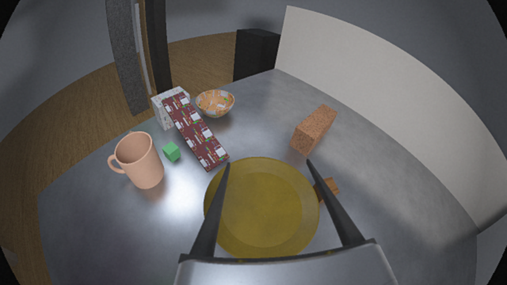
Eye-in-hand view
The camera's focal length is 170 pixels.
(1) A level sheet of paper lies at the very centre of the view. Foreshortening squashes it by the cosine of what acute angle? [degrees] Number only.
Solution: 44
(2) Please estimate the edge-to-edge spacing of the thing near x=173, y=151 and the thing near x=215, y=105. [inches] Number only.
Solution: 5
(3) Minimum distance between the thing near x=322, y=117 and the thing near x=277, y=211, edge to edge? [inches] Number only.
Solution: 3
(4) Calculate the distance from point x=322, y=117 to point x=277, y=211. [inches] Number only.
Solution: 11
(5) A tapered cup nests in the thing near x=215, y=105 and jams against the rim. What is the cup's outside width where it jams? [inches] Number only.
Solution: 4
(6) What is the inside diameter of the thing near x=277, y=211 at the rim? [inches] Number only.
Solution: 9
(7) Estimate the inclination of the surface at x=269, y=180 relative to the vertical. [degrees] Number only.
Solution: 90
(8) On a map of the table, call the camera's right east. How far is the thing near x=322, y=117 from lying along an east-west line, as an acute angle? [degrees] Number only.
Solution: 48
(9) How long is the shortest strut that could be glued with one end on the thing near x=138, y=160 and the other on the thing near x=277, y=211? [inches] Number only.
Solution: 4
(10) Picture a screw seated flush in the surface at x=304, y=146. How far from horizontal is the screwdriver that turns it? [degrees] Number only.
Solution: 1
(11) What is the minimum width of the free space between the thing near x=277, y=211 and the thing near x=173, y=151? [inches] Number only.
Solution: 4
